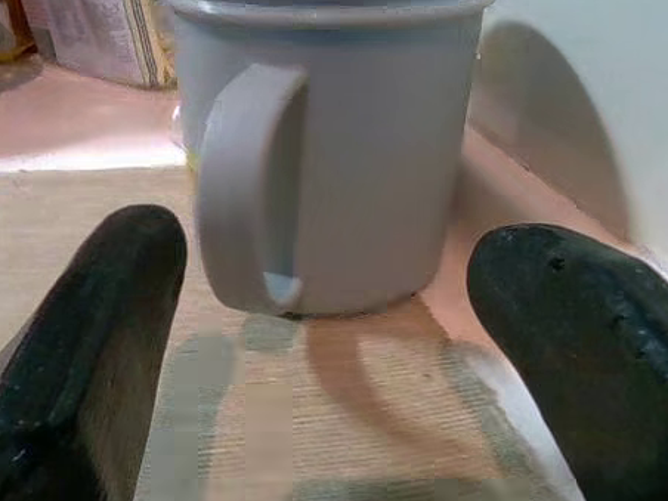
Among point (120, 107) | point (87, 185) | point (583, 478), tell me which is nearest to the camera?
point (583, 478)

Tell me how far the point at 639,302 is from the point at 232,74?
88 mm

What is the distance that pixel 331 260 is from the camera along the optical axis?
14.5 centimetres

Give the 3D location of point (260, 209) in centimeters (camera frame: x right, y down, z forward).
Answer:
(-1.4, -0.8, 11.0)

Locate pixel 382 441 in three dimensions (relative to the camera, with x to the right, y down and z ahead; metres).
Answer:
(0.009, 0.038, 0.124)

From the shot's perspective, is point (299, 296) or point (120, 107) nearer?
point (299, 296)

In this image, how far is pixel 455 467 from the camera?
120 millimetres

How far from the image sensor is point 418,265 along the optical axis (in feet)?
0.539

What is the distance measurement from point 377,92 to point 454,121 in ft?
0.097

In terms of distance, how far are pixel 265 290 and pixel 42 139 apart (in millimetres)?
198

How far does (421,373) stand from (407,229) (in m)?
0.035

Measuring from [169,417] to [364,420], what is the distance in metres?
0.041

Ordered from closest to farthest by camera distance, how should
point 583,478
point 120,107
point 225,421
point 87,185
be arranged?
point 583,478
point 225,421
point 87,185
point 120,107

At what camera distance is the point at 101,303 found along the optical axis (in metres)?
0.070

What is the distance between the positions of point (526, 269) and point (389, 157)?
0.169 ft

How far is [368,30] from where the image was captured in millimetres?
118

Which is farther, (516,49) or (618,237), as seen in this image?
(516,49)

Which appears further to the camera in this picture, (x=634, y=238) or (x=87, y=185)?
(x=87, y=185)

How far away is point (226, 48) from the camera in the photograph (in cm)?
12.3

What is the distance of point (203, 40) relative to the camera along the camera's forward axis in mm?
126

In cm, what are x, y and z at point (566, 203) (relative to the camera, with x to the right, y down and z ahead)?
(5.5, -1.1, 14.7)

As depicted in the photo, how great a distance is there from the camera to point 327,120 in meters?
0.124

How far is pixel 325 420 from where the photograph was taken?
128 mm
